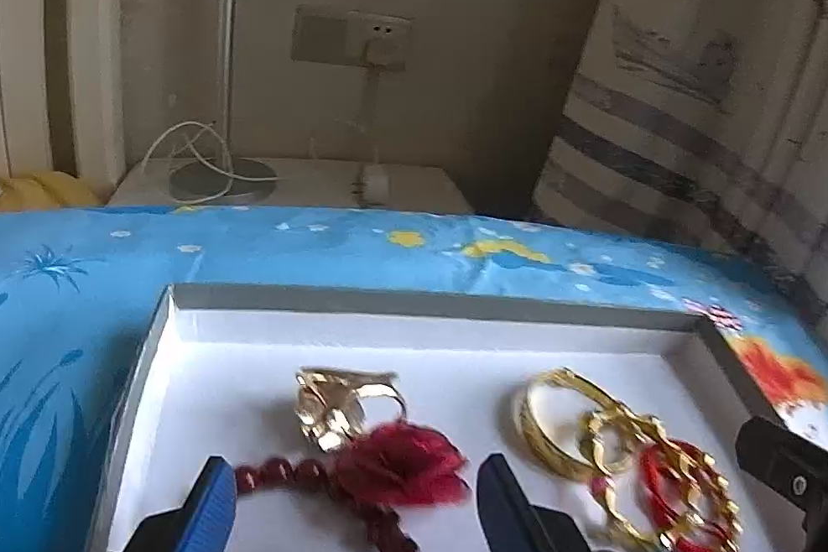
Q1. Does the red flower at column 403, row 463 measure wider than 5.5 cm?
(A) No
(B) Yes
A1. A

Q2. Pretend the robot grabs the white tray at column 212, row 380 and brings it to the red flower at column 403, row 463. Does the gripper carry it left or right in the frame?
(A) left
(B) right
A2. B

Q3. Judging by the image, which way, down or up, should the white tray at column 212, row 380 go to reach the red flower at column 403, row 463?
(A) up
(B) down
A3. B

